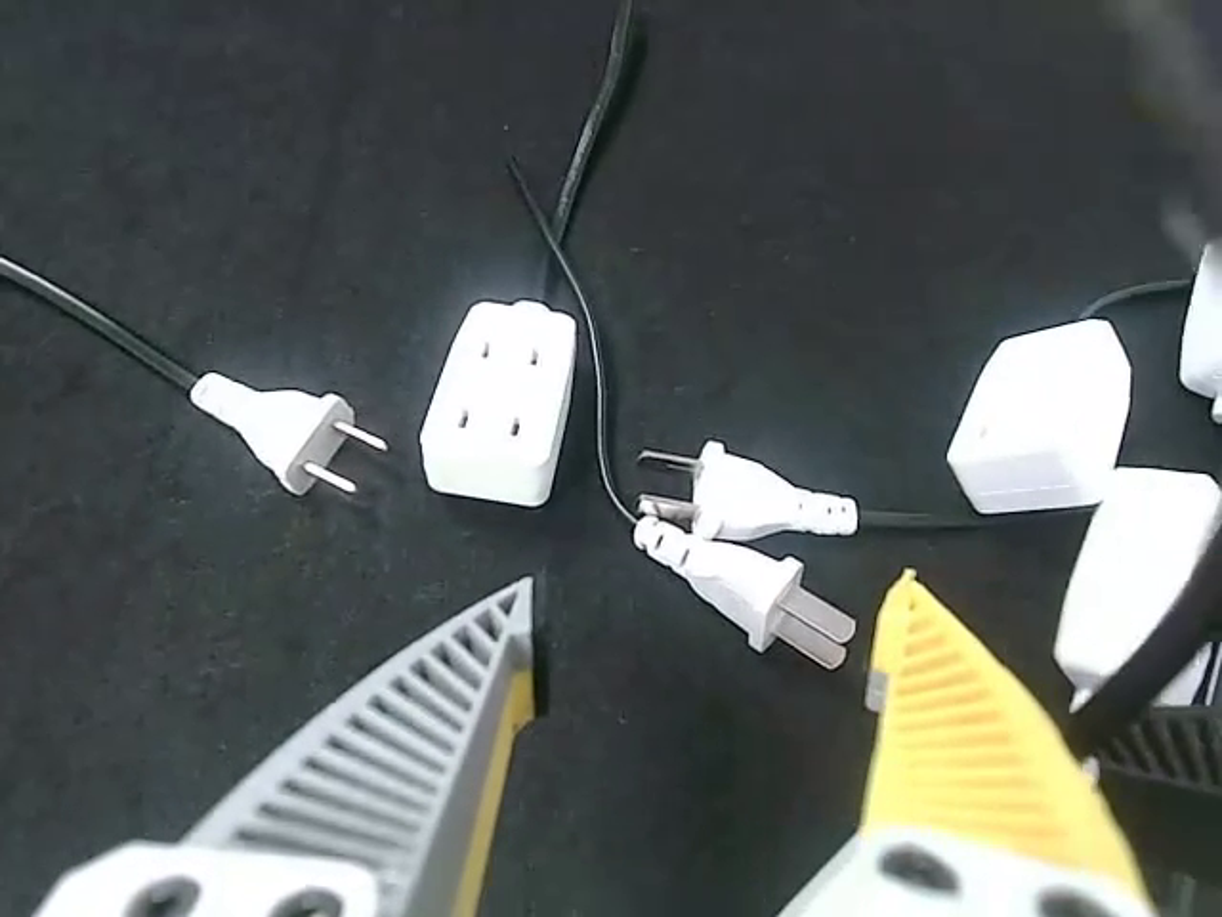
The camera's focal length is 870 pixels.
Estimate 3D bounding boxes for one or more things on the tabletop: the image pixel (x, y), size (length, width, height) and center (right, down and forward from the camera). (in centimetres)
- white plastic adapter: [493, 428], [5.0, 3.1, 2.2], [-2.5, -1.4, 21.0] cm
- white plastic adapter: [1043, 423], [5.6, 3.2, 2.8], [10.2, -1.0, 21.2] cm

